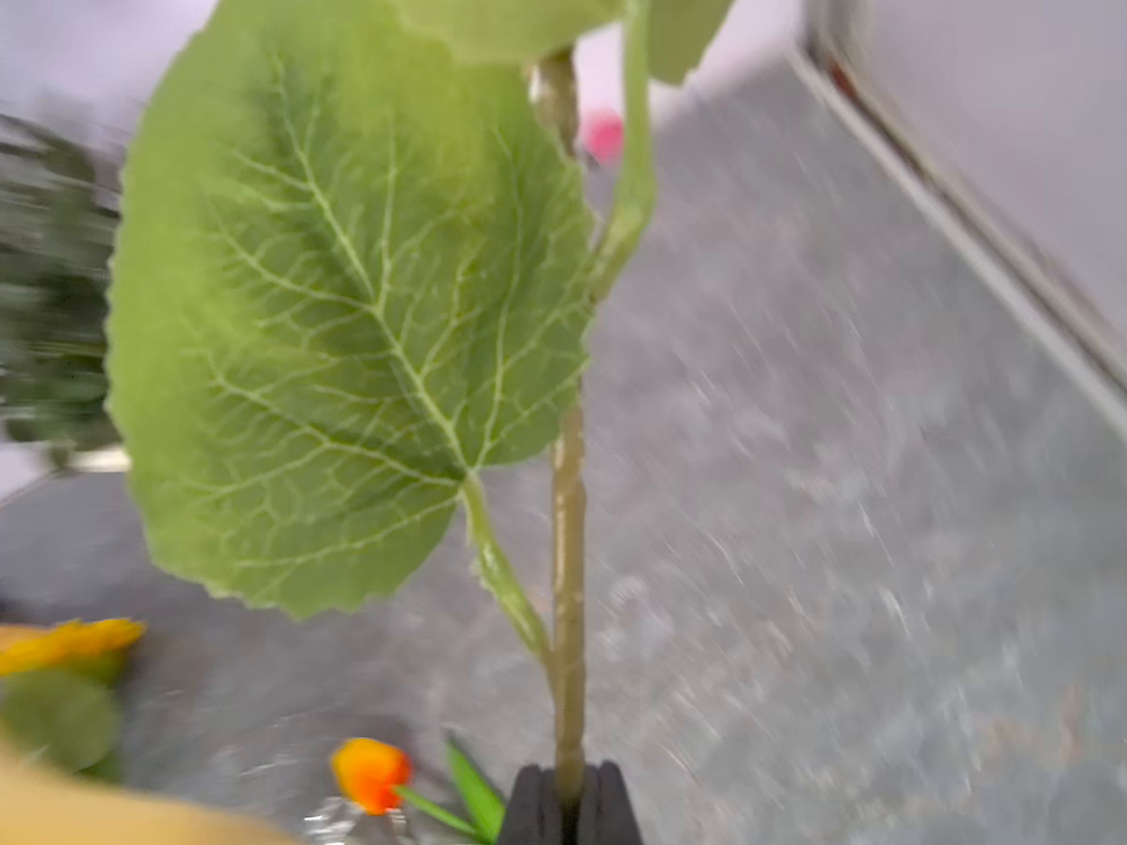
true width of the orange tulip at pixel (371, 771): 0.042 meters
